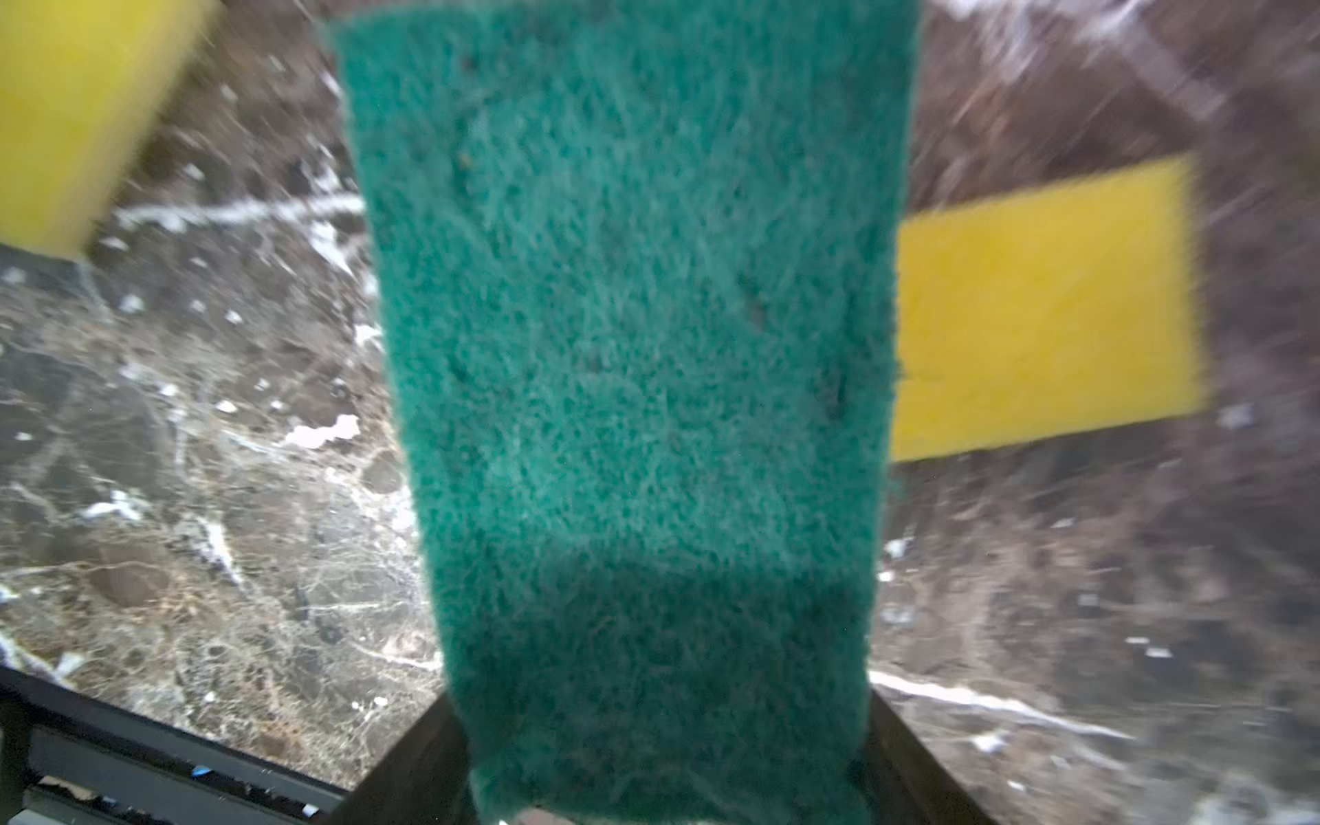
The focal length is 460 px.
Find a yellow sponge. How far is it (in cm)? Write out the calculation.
Pixel: (1047, 319)
Edges: (1021, 194), (1061, 433)
Span in the image = √((1061 − 1021)² + (433 − 194)²) = 242 px
Physical span ≈ 6.7 cm
Depth = focal length × physical span / span in the image = 460 × 6.7 / 242 = 12.7 cm
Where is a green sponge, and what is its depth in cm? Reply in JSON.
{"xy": [630, 173], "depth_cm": 5.4}
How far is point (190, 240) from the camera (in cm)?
18.3
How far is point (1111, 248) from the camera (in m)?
0.133
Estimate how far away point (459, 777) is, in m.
0.074
